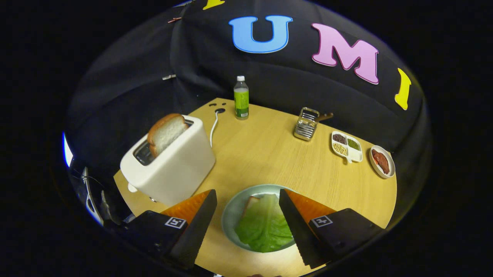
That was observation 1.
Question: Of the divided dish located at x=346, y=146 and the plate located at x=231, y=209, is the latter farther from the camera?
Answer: no

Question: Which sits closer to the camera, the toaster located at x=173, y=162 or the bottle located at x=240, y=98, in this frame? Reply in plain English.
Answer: Going with the toaster.

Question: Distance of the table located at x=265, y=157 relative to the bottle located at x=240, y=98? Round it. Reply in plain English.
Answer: Somewhere around 28 cm.

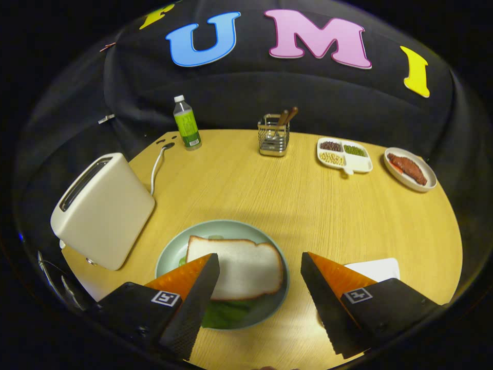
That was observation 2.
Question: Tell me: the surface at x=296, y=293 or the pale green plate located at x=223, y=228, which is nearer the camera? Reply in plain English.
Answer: That's the surface at x=296, y=293.

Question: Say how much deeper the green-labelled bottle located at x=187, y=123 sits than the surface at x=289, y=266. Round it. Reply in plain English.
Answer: Around 26 cm, I think.

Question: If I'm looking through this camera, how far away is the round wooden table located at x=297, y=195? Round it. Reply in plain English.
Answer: About 33 cm from the camera.

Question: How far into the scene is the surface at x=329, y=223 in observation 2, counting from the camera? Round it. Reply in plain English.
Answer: I'd say 26 cm.

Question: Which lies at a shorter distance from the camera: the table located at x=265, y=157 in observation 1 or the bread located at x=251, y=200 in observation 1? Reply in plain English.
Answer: The bread is closer.

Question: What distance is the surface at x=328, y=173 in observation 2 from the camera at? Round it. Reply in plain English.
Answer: Looks like 38 cm.

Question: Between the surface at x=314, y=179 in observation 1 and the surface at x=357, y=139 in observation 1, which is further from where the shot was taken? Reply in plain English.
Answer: The surface at x=357, y=139 in observation 1, by depth.

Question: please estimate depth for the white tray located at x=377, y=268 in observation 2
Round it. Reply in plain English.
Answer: Around 17 cm.

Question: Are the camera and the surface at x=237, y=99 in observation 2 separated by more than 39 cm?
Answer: yes

